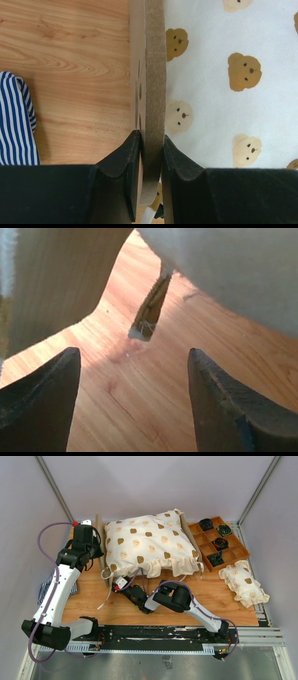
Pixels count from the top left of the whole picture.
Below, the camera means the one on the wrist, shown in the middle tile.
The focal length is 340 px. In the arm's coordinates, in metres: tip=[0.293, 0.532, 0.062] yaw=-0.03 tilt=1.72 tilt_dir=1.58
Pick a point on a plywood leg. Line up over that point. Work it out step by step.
Plywood leg: pixel (54, 261)
Where the gripper would land: (112, 413)
Error right in the picture ≈ -0.037 m
Error up in the picture ≈ -0.002 m
Picture right, in the arm's axes = (cos(yaw), sin(yaw)) = (cos(-0.03), sin(-0.03)) = (1.000, -0.030)
Picture up, in the arm's axes = (-sin(yaw), cos(yaw)) = (0.030, 1.000)
Move = error right * picture right + error up * picture up = -0.037 * (1.000, -0.030) + (-0.002) * (0.030, 1.000) = (-0.037, -0.001) m
New position = tip + move = (0.293, 0.532) + (-0.037, -0.001) = (0.256, 0.531) m
Length of the move = sqrt((-0.037)^2 + (-0.001)^2) = 0.037 m
Lined up before moving (within 0.02 m)? 0.037 >= 0.02, so no
